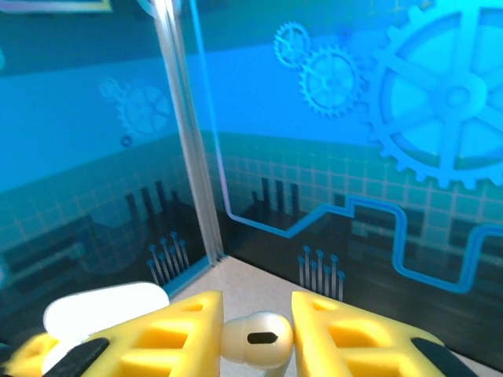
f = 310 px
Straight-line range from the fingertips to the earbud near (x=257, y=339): 1.1 cm.
